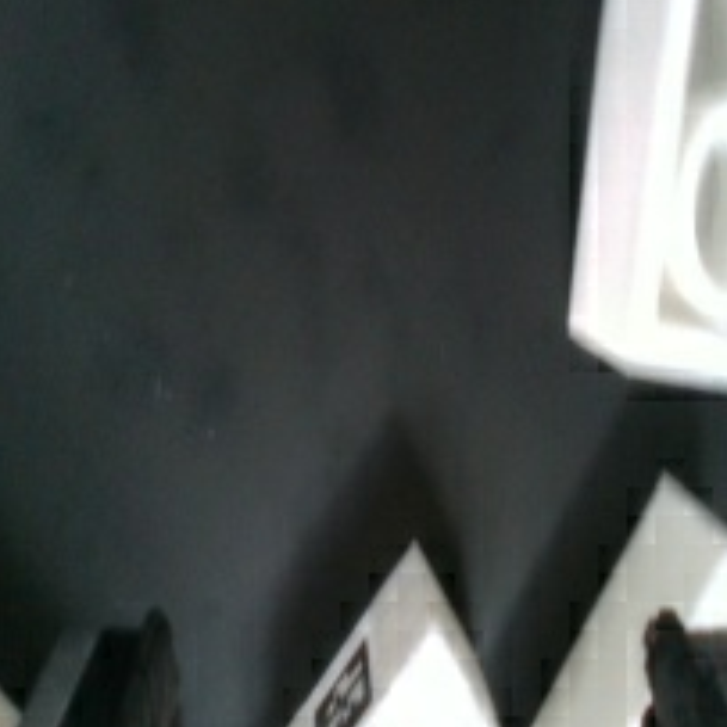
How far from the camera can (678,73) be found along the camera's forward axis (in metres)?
0.129

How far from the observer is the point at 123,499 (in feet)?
0.515

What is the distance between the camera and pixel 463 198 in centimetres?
15.7

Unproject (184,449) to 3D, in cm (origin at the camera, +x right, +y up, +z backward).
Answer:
(-4.9, -1.3, -15.7)

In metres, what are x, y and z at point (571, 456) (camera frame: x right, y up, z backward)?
(0.062, -0.016, -0.169)

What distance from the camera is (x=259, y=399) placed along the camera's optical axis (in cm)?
15.8

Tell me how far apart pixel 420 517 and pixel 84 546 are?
94 mm

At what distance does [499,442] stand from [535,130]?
0.167ft

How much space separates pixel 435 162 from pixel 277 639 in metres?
0.089

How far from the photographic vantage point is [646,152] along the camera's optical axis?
133 mm

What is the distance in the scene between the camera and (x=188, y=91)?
14.7 centimetres

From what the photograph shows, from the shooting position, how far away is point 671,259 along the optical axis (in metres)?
0.137

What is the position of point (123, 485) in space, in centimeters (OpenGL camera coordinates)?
(-6.6, -1.9, -15.7)

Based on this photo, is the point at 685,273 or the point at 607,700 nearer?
the point at 685,273

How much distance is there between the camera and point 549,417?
166 mm

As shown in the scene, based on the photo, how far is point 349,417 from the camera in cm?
16.1

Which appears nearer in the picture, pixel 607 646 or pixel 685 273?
pixel 685 273

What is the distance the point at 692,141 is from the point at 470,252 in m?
0.056

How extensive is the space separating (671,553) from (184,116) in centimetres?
14.9
